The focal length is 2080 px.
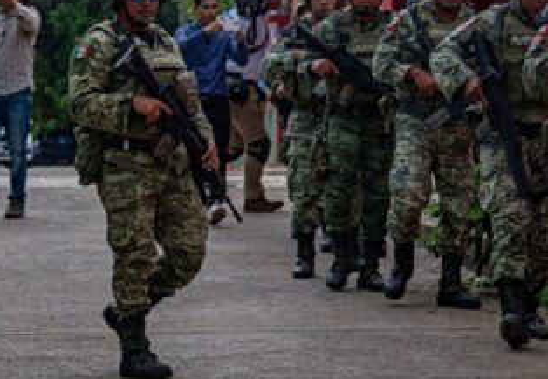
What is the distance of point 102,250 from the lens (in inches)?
549

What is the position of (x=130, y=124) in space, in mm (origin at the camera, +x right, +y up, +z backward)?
(-628, 282, -9062)

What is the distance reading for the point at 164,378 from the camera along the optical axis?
9172 mm

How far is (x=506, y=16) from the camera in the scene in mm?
10247

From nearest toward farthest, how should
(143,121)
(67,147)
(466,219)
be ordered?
(143,121) < (466,219) < (67,147)

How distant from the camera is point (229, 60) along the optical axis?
15844 mm

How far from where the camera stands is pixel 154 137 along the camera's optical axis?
29.9ft

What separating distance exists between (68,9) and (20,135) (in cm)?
3546

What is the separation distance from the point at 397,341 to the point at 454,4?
2.01m

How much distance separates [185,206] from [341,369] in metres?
1.05

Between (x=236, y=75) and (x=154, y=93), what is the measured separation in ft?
23.6

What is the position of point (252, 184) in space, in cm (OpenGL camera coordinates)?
(-18, 4, -1710)

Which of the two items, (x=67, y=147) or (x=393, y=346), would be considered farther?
(x=67, y=147)

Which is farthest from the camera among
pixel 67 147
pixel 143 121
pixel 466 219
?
pixel 67 147

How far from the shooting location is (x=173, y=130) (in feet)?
29.9

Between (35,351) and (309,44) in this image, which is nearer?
(35,351)

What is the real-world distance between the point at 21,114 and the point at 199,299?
4.44 meters

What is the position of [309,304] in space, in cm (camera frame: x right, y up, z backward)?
(20, -64, -1166)

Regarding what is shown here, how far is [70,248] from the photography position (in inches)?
554

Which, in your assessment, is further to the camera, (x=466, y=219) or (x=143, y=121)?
(x=466, y=219)

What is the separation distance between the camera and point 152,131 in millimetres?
9091

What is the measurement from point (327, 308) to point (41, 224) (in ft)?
15.3

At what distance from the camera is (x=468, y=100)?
10.3 meters
